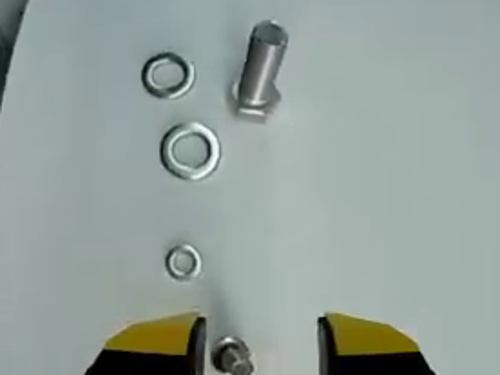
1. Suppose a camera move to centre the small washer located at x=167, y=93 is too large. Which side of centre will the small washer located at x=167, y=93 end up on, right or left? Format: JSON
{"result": "right"}
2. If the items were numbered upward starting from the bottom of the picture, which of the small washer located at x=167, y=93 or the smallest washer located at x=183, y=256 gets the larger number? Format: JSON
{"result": "the small washer"}
